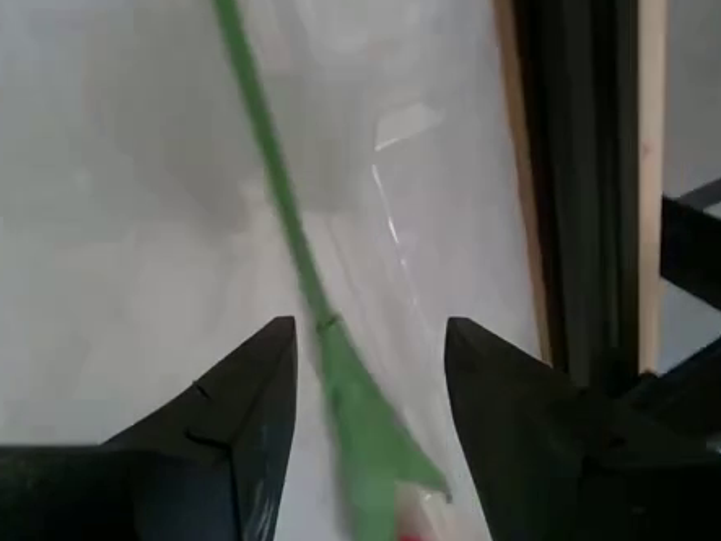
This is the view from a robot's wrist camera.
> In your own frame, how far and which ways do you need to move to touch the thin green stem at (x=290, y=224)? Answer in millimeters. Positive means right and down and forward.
-19, -15, 35
